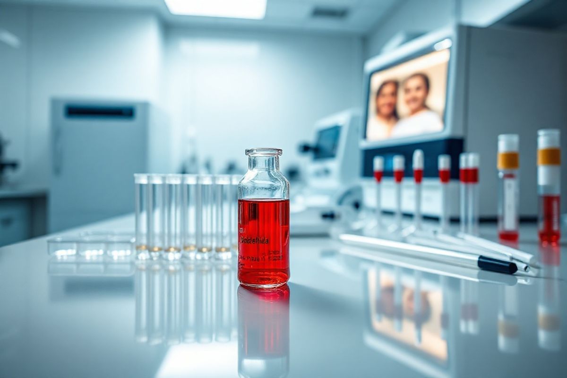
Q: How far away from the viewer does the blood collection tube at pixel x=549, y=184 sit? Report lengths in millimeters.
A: 537 mm
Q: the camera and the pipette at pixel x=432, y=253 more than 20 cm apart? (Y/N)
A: Y
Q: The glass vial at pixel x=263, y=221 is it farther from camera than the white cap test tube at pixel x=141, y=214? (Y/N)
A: N
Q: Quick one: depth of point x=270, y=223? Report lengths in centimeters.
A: 37.4 cm
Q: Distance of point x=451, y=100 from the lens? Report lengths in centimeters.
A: 66.1 cm
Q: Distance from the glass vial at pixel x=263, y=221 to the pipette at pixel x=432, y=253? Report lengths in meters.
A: 0.141 m
